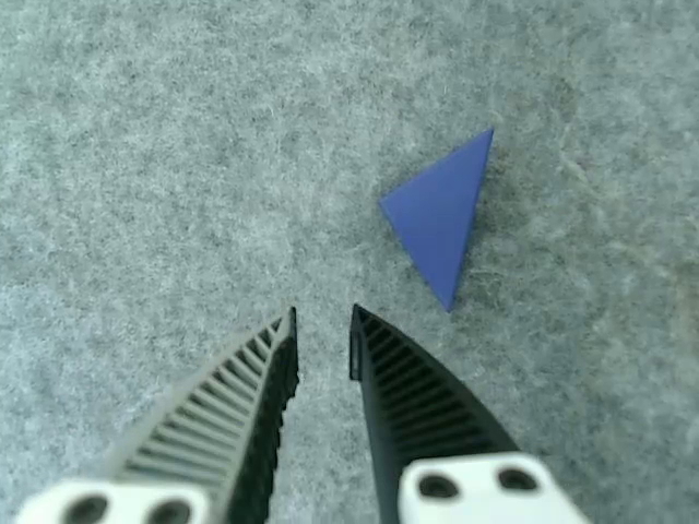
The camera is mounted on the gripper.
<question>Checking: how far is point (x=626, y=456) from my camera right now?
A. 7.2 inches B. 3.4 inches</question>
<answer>A. 7.2 inches</answer>
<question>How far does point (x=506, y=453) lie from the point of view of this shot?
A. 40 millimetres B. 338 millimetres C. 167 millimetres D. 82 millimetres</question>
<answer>D. 82 millimetres</answer>
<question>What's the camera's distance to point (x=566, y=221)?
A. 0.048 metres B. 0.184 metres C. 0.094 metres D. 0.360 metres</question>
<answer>B. 0.184 metres</answer>
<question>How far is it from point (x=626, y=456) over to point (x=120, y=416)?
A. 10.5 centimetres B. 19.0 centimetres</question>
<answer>B. 19.0 centimetres</answer>
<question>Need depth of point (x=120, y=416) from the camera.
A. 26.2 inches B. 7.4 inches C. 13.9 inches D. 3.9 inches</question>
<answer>B. 7.4 inches</answer>
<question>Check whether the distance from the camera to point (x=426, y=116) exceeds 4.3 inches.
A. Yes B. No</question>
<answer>A. Yes</answer>
